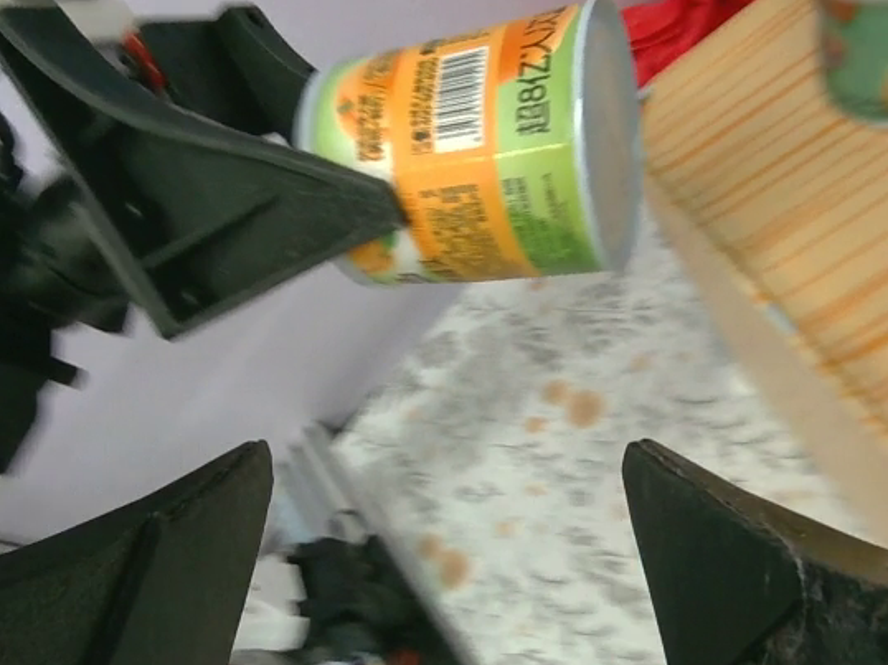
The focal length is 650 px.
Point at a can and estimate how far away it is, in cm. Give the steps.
Pixel: (502, 127)
Endpoints: (448, 39), (510, 278)
Size in pixels = √((510 - 448)² + (278 - 39)²) = 247 px
True size ≈ 6.7 cm
Depth = focal length × true size / size in pixels = 650 × 6.7 / 247 = 17.6 cm
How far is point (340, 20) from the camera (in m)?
0.626
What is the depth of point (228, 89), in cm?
25.2
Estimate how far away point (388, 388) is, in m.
0.801
